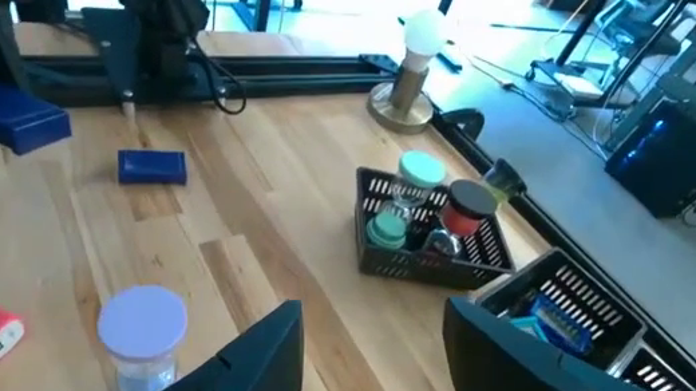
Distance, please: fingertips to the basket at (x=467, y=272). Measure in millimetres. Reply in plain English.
roughly 327 millimetres

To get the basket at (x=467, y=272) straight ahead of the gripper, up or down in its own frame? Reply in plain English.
It's down in the gripper's frame.

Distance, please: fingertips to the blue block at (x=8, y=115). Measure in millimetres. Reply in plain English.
roughly 236 millimetres

